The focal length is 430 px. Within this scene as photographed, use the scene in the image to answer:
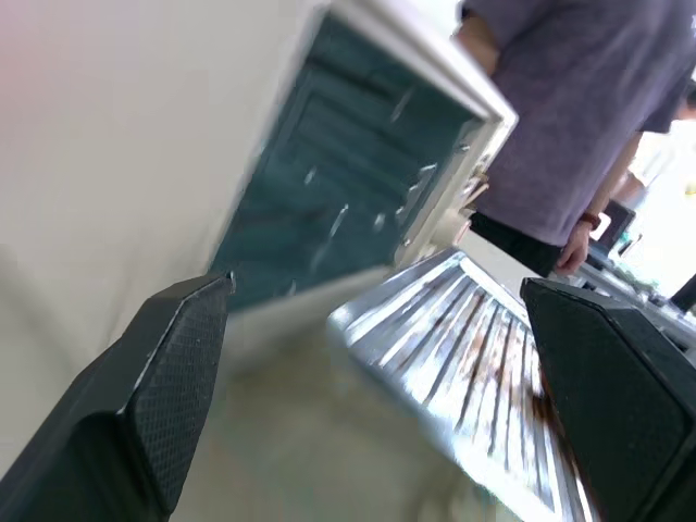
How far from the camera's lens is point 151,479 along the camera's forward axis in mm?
62

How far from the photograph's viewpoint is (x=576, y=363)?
7.9 centimetres

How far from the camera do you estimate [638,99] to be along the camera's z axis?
33.21 inches

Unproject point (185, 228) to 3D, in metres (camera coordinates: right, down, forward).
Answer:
(-0.059, -0.012, 0.156)

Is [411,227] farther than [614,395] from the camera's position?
Yes

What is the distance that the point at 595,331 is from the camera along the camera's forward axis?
76mm

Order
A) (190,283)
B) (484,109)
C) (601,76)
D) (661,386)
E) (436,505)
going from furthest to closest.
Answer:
(601,76) > (484,109) > (436,505) > (190,283) > (661,386)

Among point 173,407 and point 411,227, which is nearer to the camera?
point 173,407

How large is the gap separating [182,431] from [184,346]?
14 mm

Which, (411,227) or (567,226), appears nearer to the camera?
(411,227)

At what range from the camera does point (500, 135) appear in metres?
0.397

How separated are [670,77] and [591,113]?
177 millimetres

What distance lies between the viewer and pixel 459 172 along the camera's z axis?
1.312 feet

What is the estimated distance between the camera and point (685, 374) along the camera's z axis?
0.063 meters

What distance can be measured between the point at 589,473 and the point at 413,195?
328 millimetres

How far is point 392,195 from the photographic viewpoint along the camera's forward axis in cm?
35.9

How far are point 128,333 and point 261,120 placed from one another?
0.306 feet

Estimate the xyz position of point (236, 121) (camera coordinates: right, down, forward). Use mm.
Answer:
(-37, -48, 144)

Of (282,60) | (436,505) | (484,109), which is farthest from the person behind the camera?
(484,109)

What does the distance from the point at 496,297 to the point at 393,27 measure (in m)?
0.353

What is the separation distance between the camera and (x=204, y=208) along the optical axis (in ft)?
0.498

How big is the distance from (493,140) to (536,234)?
1.990 feet

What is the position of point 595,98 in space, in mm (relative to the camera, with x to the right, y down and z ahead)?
(480, -320, 822)
